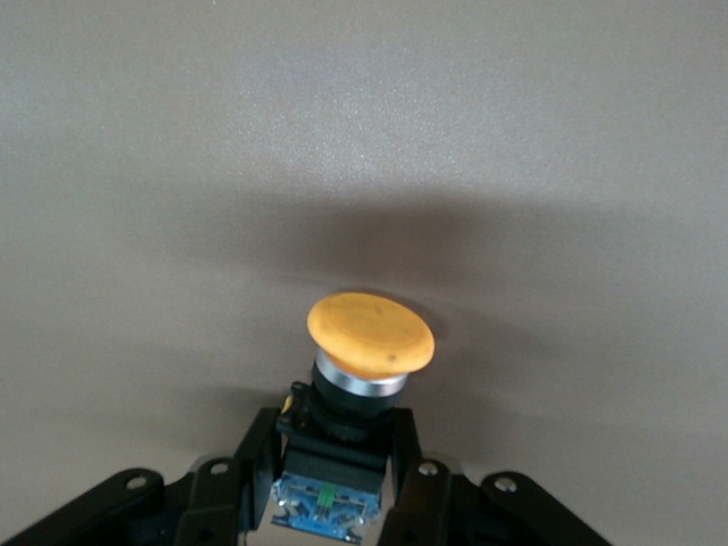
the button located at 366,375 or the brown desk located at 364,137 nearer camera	button
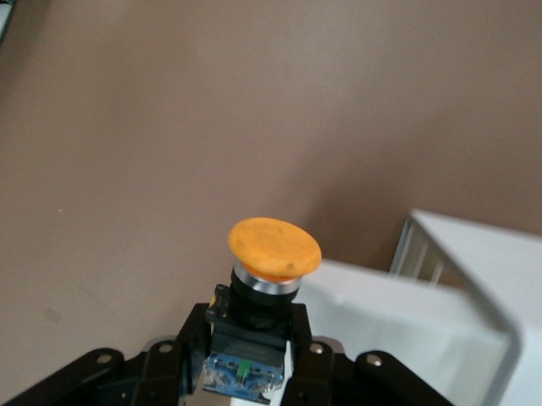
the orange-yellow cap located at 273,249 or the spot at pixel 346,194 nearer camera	orange-yellow cap located at 273,249
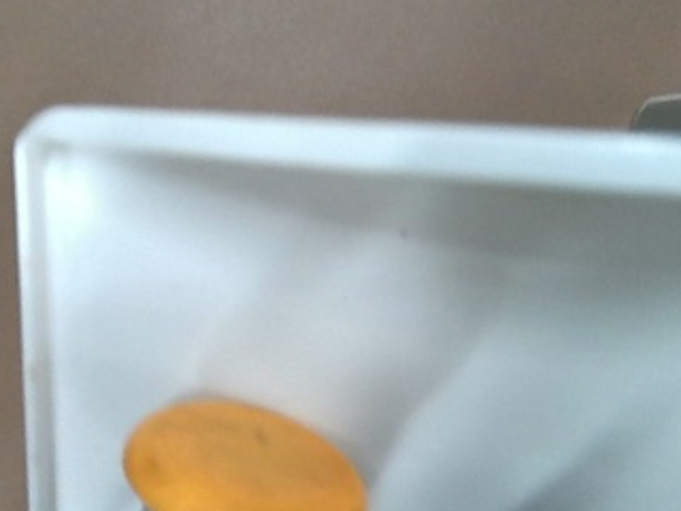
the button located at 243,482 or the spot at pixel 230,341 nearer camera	button located at 243,482
